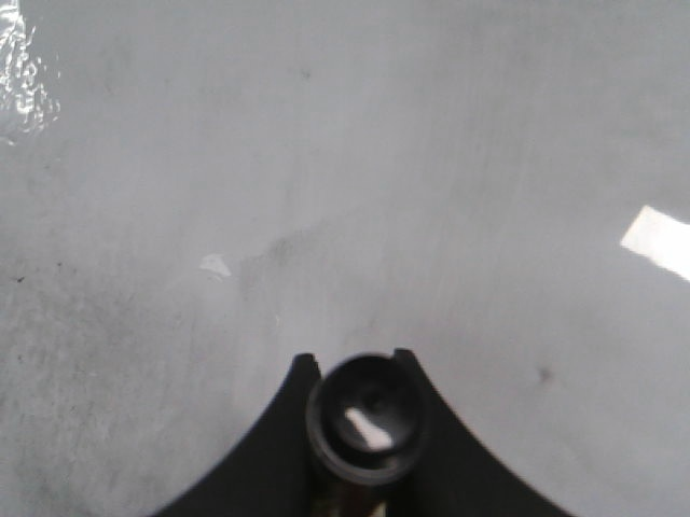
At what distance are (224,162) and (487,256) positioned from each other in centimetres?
12.9

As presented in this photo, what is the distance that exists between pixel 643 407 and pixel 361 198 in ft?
0.41

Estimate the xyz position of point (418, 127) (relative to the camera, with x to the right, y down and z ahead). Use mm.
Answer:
(29, -51, 224)

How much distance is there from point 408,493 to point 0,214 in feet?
0.95

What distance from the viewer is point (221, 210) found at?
9.45 inches

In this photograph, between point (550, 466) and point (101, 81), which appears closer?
point (550, 466)

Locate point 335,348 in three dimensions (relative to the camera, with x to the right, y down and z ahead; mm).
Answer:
(-5, 39, 203)

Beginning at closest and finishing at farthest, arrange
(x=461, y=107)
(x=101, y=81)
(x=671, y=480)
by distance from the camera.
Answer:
(x=671, y=480), (x=461, y=107), (x=101, y=81)

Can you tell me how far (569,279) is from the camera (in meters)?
0.19

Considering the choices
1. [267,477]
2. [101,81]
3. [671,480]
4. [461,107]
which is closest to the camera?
[267,477]

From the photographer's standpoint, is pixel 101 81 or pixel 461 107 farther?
pixel 101 81

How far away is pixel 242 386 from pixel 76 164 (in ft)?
0.51

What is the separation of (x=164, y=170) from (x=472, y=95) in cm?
14.8

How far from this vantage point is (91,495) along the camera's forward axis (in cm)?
21.5

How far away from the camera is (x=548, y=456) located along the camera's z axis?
6.71 inches

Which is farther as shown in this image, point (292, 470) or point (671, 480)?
point (671, 480)

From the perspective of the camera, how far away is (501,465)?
7.3 centimetres

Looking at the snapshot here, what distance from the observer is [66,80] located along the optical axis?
0.992 ft

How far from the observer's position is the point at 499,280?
0.19 m

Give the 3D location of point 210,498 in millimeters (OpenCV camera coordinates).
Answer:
(-17, 31, 65)

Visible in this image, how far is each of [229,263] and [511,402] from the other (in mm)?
127

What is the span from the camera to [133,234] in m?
0.25

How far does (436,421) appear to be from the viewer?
3.33 inches
